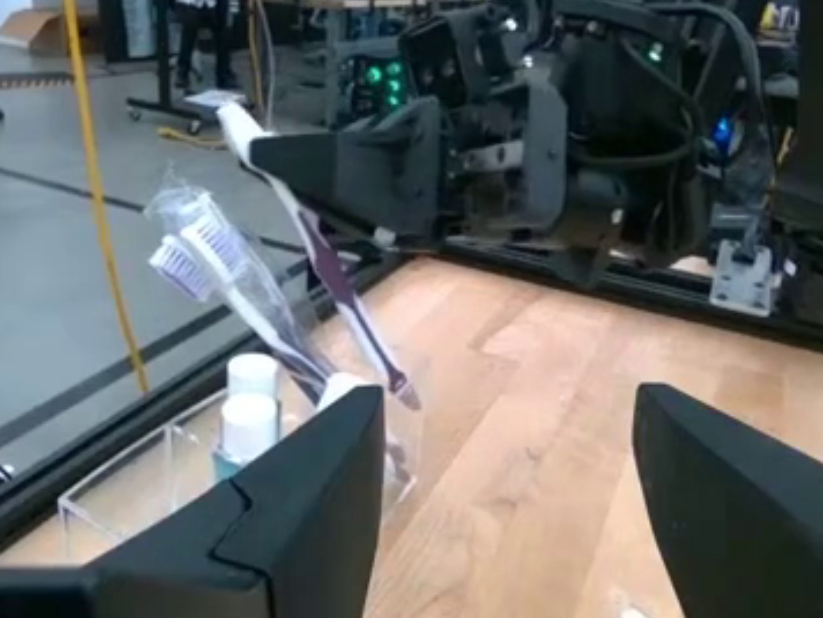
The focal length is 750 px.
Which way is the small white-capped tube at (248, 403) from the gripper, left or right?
left
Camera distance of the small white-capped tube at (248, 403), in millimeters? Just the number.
311
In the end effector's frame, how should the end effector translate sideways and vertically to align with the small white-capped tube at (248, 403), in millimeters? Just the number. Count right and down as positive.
[-89, 100]
